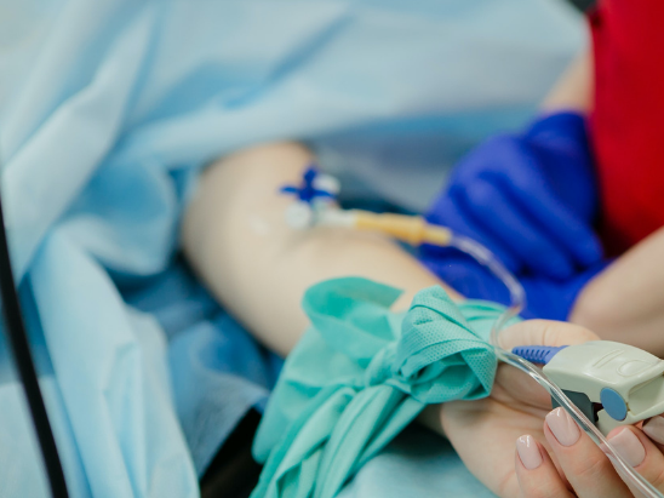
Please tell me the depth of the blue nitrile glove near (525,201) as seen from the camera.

528 mm from the camera.

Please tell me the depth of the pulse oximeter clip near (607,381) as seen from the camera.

307 mm from the camera.

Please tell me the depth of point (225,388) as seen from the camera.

463 mm from the camera.

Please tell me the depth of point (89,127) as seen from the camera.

512 mm from the camera.

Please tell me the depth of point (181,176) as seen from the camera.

602 mm from the camera.

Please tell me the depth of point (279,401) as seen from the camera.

434 mm from the camera.

